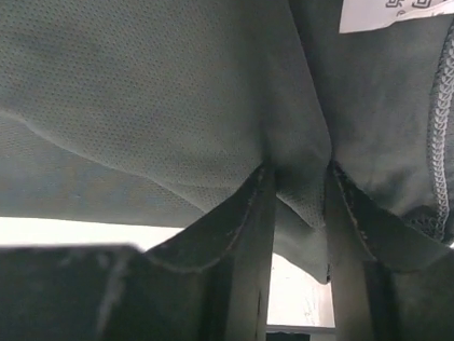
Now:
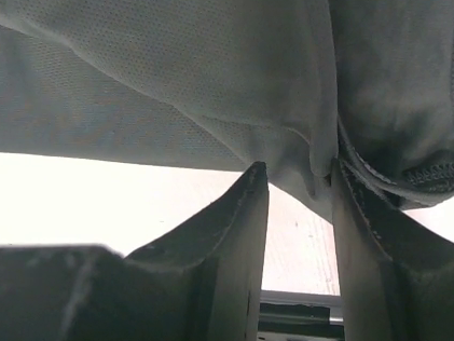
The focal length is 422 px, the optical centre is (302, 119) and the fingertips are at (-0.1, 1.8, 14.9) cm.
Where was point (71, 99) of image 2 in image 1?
[30, 165]
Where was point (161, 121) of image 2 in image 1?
[130, 185]
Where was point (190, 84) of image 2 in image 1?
[159, 155]
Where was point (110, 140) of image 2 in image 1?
[75, 202]
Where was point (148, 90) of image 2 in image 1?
[113, 163]
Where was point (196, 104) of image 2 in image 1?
[167, 172]
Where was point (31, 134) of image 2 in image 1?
out of view
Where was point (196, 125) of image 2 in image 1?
[169, 191]
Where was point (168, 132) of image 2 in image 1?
[137, 197]
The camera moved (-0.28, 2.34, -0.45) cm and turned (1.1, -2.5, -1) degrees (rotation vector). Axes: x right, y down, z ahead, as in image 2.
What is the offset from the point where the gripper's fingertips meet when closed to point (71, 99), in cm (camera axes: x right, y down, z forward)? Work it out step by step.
Same point in image 1: (30, 165)
Lens distortion: small
Without the rotation = (30, 165) rotated by (-1.1, 2.5, 1) degrees = (54, 167)
Parallax in y = 167 - 99 = 68 px
Pixels from centre = 167 - 119 = 48 px
Depth = (focal length × move down - pixels from centre × move ahead) / parallax = (422 × 2.34 - 48 × (-0.45)) / 68 = (987.48 - (-21.6)) / 68 = 1009.08 / 68 = 14.8 cm
Right of the camera = (x - centre x) × depth / focal length = (71 - 302) × 14.8 / 422 = -8.1 cm
Down from the camera = (y - centre y) × depth / focal length = (99 - 119) × 14.8 / 422 = -0.7 cm
Offset = (right, down, depth) - fingertips = (-8.1, -0.7, 14.8) - (-0.1, 1.8, 14.9) = (-8.0, -2.5, -0.1) cm
If I closed now, would that point be between the fingertips? no
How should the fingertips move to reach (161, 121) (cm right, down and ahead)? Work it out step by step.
Same point in image 1: (130, 185)
Lens distortion: small
Without the rotation = (130, 185) rotated by (-1.1, 2.5, 1) degrees = (149, 189)
Parallax in y = 189 - 121 = 68 px
Pixels from centre = 189 - 119 = 70 px
Depth = (focal length × move down - pixels from centre × move ahead) / parallax = (422 × 2.34 - 70 × (-0.45)) / 68 = (987.48 - (-31.5)) / 68 = 1018.98 / 68 = 15.0 cm
Right of the camera = (x - centre x) × depth / focal length = (161 - 302) × 15.0 / 422 = -5.0 cm
Down from the camera = (y - centre y) × depth / focal length = (121 - 119) × 15.0 / 422 = 0.1 cm
Offset = (right, down, depth) - fingertips = (-5.0, 0.1, 15.0) - (-0.1, 1.8, 14.9) = (-4.9, -1.7, 0.1) cm
If I closed now, would that point be between the fingertips? maybe
